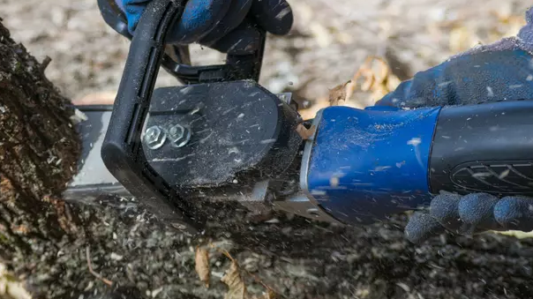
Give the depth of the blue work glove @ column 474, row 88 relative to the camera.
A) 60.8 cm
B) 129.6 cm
A) 60.8 cm
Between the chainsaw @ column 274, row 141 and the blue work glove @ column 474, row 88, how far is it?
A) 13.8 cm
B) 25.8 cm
A) 13.8 cm
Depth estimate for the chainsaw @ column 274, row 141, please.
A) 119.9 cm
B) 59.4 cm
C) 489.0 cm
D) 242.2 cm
B) 59.4 cm
